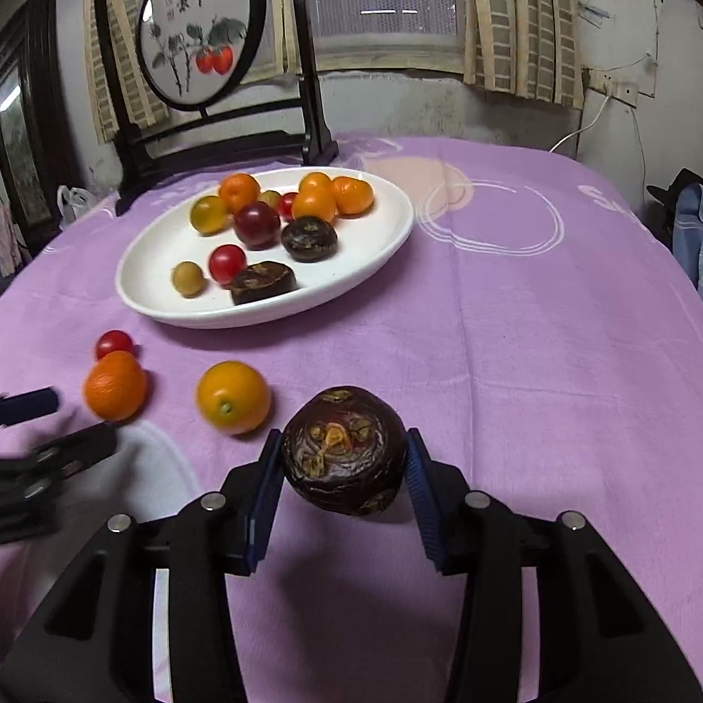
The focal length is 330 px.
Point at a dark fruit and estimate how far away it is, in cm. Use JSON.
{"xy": [307, 238], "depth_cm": 23.7}
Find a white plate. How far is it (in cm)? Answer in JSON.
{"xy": [370, 238], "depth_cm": 26.0}
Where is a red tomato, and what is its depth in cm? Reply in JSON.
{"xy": [115, 340], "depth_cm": 18.8}
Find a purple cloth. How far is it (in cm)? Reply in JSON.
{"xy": [554, 357], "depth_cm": 17.1}
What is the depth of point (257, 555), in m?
0.07
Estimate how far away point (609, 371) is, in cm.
15.8
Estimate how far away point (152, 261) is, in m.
0.27
